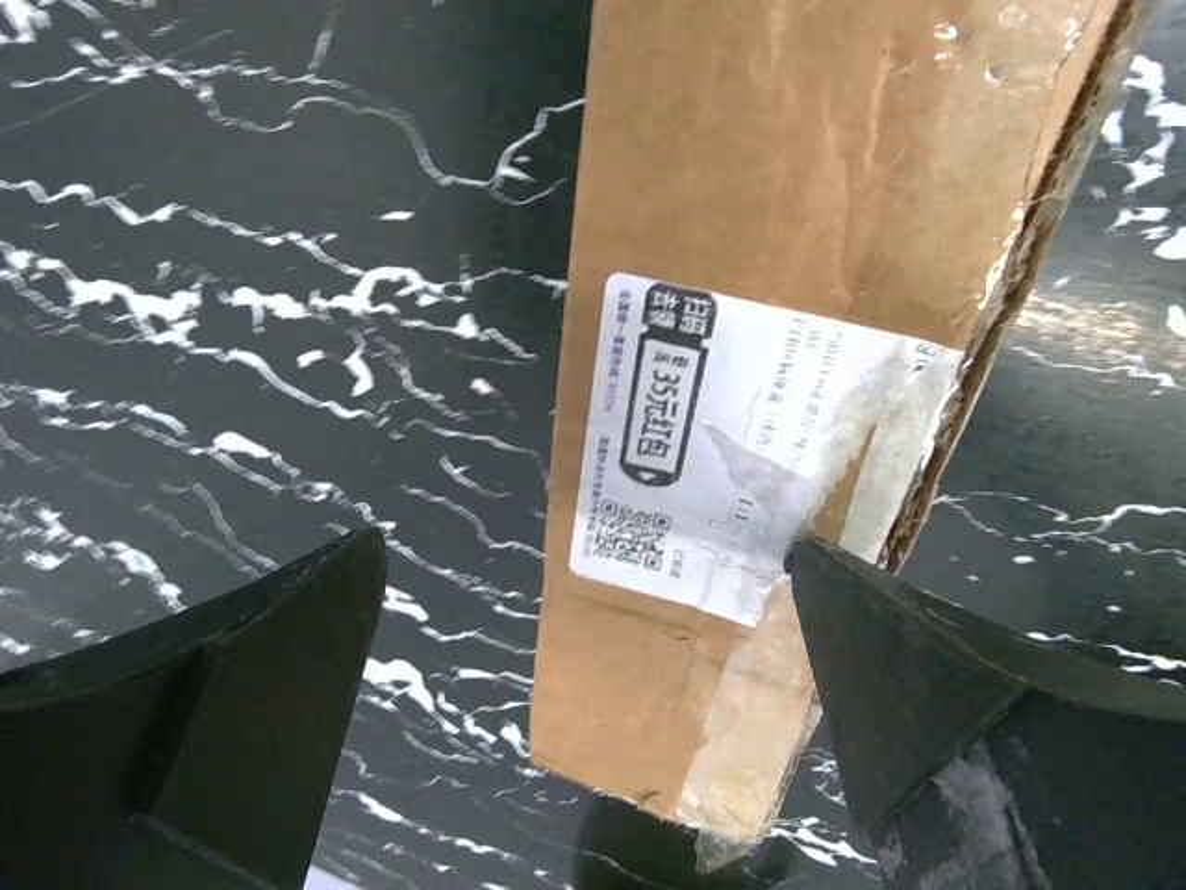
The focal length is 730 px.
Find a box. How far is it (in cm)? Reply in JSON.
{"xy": [825, 186], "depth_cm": 11.2}
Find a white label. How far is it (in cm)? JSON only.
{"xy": [734, 406], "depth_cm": 13.7}
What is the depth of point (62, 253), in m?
0.27
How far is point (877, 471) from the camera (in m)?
0.14
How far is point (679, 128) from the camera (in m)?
0.12
